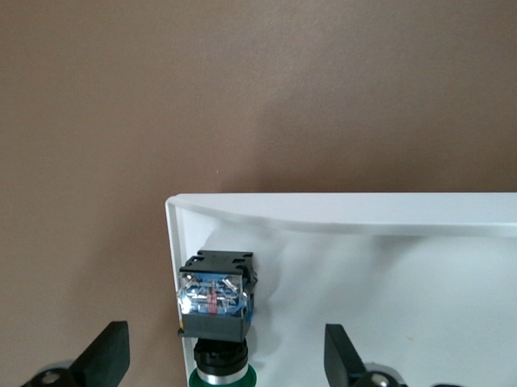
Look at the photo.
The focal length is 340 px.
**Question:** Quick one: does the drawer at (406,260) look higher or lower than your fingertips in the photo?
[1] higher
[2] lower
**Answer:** [1]

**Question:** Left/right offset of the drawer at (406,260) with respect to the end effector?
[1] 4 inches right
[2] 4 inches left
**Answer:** [1]

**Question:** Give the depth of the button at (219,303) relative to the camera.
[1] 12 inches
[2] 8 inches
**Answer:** [2]

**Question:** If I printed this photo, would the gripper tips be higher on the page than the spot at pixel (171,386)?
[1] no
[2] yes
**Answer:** [2]

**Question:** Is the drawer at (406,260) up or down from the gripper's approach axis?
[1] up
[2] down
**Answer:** [1]

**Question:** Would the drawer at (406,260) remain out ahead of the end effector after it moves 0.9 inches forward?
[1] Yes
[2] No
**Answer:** [1]

